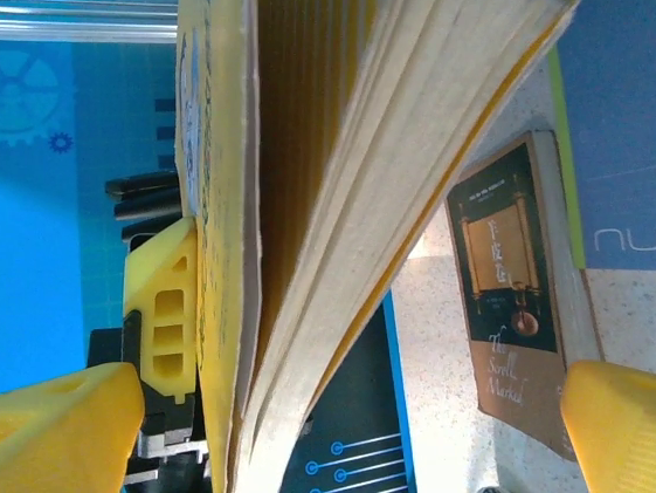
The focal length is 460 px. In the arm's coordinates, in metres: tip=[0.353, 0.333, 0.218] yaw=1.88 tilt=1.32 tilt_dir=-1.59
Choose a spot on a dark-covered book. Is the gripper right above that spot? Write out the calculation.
Dark-covered book: pixel (512, 282)
Where the gripper would land: right of the picture
Offset right in the picture ≈ -0.204 m
Offset up in the picture ≈ -0.049 m
Picture right, in the arm's axes = (cos(yaw), sin(yaw)) = (cos(1.88), sin(1.88)) = (-0.304, 0.953)
Picture up, in the arm's axes = (-sin(yaw), cos(yaw)) = (-0.953, -0.304)
Move = offset right × picture right + offset up × picture up = -0.204 × (-0.304, 0.953) + (-0.049) × (-0.953, -0.304) = (0.109, -0.180) m
Goal = tip + move = (0.353, 0.333) + (0.109, -0.180) = (0.462, 0.153) m
Distance to move = √(0.109² + (-0.180)²) = 0.210 m
Lined up (within 0.02 m)? 0.210 ≥ 0.02, so no
